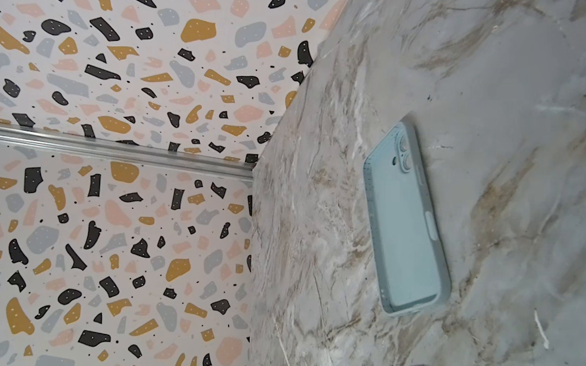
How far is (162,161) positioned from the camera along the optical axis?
848 mm

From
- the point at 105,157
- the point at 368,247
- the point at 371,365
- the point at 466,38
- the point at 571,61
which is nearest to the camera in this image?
the point at 571,61

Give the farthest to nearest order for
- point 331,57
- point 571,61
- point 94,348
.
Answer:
point 94,348, point 331,57, point 571,61

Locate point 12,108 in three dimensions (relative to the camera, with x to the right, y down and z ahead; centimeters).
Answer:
(-57.2, -13.9, 70.1)

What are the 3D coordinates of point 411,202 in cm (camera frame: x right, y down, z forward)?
(9.8, 1.7, 30.0)

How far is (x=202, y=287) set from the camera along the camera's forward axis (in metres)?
0.792

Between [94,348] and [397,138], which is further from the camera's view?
[94,348]

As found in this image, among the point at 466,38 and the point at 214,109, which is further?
the point at 214,109

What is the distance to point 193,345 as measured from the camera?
739 millimetres

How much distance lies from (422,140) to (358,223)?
4.44 inches

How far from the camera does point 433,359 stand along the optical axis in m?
0.256

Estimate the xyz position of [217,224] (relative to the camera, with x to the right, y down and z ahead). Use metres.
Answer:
(-0.189, 0.099, 0.860)

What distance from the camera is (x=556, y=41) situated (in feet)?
0.694

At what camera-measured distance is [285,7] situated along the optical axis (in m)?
0.541

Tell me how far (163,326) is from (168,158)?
367 mm

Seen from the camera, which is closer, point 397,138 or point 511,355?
point 511,355

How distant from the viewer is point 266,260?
2.216 feet

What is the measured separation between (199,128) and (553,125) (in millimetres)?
686

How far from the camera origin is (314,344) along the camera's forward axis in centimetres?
43.6

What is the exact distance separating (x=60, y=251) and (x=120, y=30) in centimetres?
45.2

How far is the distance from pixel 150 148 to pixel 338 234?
596 mm

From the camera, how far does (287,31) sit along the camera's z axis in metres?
0.577

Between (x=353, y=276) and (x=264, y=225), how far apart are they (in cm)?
36.6
